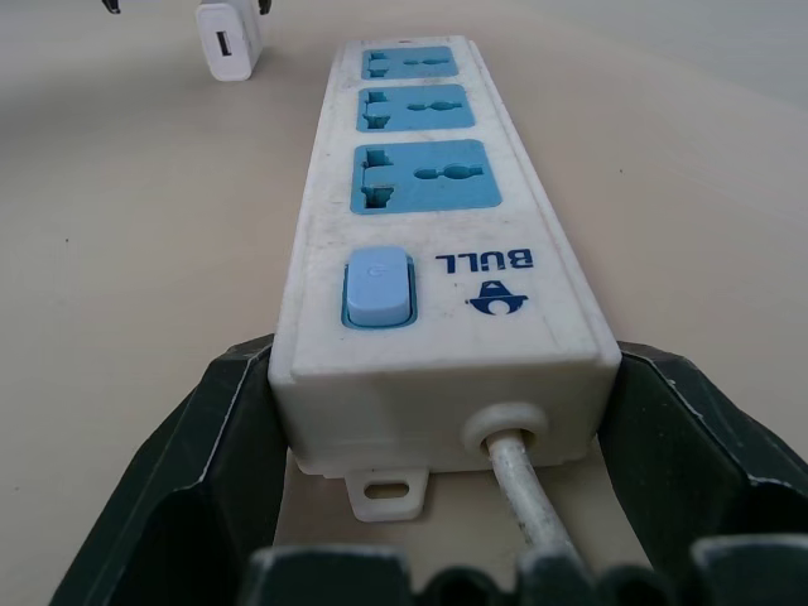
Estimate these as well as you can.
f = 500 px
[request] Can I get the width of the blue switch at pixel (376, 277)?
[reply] 1.1 cm
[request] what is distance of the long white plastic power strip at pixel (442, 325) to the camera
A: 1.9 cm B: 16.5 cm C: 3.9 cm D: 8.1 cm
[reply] D
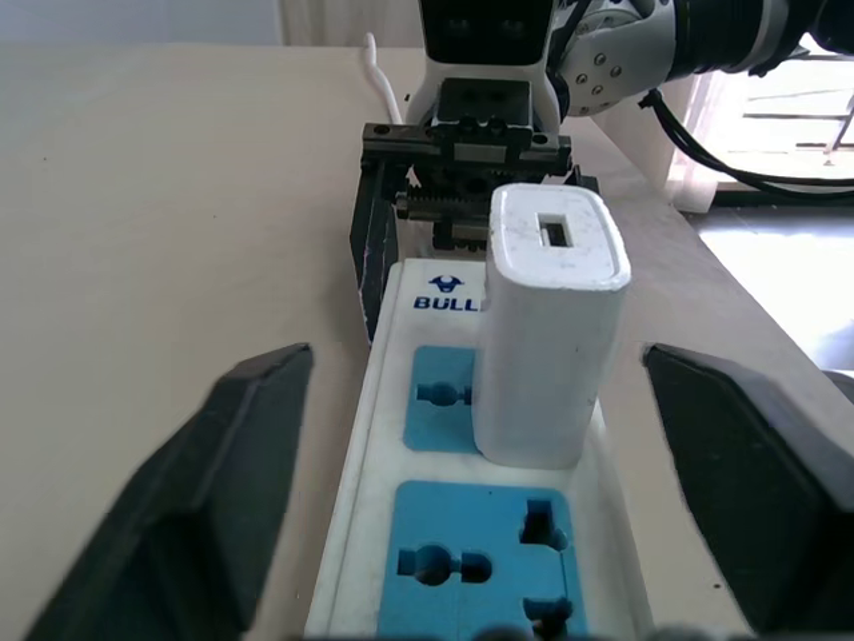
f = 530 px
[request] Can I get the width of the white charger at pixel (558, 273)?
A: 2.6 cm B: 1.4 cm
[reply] A
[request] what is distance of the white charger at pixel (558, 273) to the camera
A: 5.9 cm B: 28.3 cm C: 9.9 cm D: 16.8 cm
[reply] C
